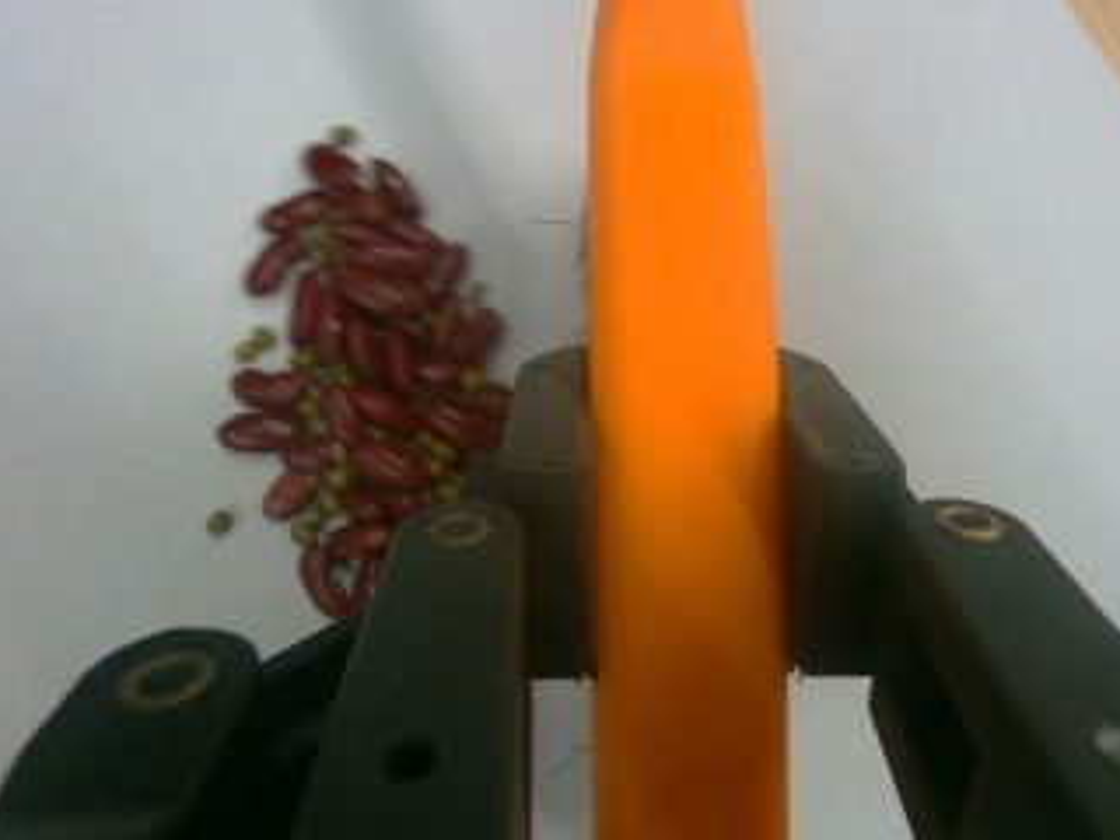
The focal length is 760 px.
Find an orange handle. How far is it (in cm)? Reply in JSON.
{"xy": [687, 488], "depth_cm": 8.0}
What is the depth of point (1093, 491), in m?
0.201
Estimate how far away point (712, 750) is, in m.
0.078
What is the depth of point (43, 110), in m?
0.160
